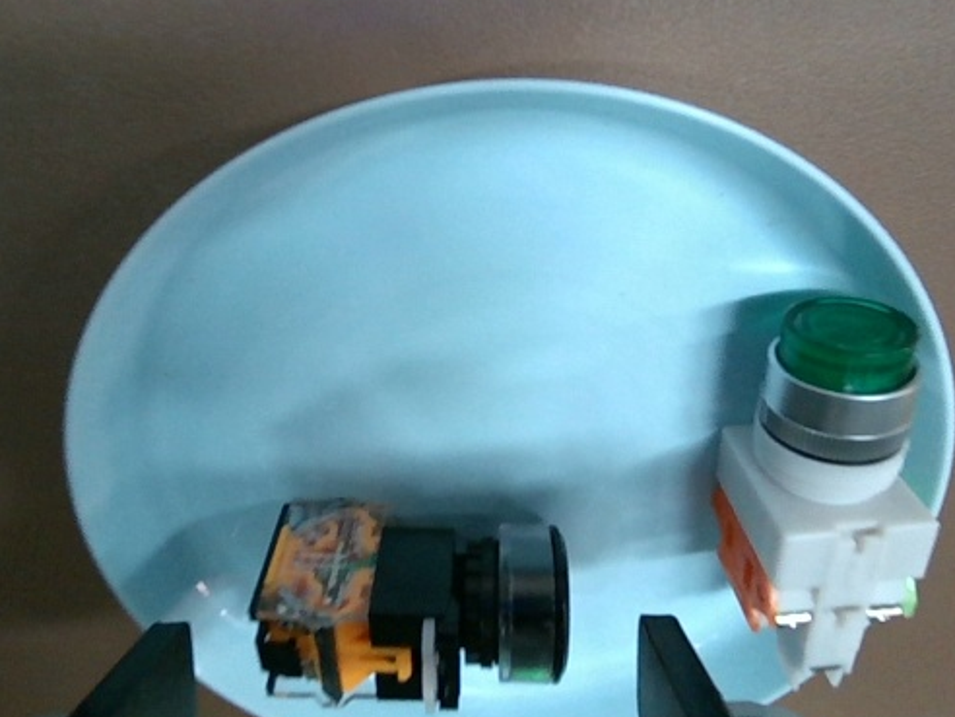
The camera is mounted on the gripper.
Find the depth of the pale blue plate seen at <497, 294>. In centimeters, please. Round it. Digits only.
15
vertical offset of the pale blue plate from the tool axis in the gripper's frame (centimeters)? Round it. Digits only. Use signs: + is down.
-7
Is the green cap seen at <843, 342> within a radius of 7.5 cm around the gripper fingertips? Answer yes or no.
No.
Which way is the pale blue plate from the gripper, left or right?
right
